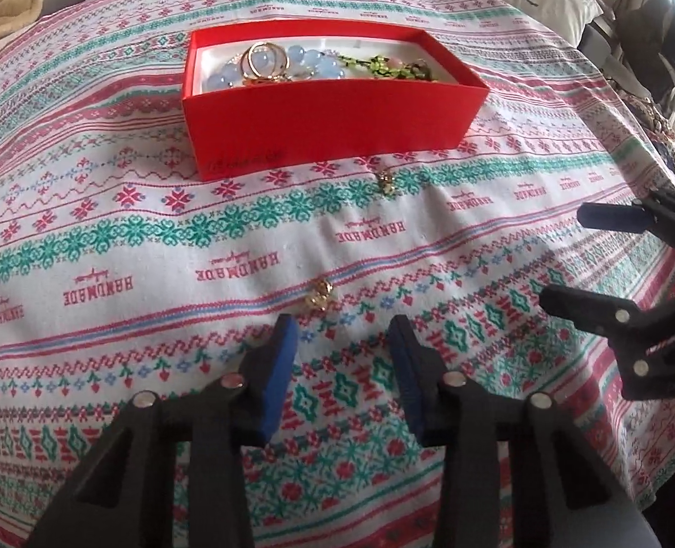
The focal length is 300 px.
**I need the actual distance from the point at [407, 334] to the red box at [324, 132], not the on-screen one.**
Going straight from the point at [407, 334] to the red box at [324, 132] covers 4.5 inches.

**between the point at [407, 334] and the red box at [324, 132] which is further from camera**
Between the point at [407, 334] and the red box at [324, 132], the one lying at greater depth is the red box at [324, 132].

**need distance the point at [177, 38] to the point at [549, 326]**
Measured in 3D, the distance from the point at [177, 38] to the point at [549, 326] is 14.3 inches.

